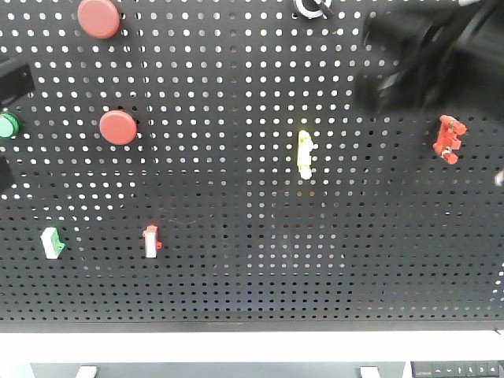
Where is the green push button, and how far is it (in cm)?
(10, 128), 42.7 cm
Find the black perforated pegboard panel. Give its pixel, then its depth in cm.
(179, 166), 46.4 cm
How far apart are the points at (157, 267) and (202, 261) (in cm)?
6.4
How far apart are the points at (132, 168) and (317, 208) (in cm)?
23.3
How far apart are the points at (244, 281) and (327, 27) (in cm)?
34.1
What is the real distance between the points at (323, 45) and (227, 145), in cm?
15.2
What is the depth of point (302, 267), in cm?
53.2
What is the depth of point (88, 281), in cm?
54.3
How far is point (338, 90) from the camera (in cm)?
42.8
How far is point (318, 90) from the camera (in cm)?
42.6
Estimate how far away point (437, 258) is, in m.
0.528
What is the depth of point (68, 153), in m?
0.456
